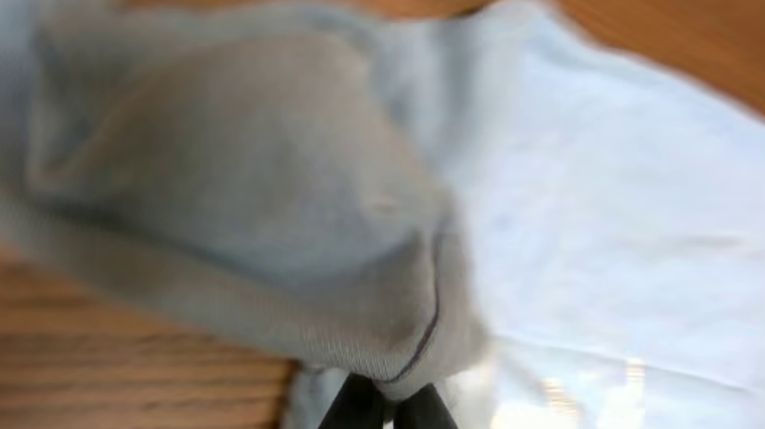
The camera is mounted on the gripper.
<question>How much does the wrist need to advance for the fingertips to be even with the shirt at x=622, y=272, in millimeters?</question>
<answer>99 mm.</answer>
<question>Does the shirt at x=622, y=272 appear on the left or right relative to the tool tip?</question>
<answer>My answer: right.</answer>
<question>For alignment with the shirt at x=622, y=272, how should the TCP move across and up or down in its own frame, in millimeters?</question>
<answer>It's 100 mm right and 38 mm down in the gripper's frame.</answer>
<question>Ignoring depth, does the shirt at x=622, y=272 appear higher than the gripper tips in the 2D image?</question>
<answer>Yes.</answer>
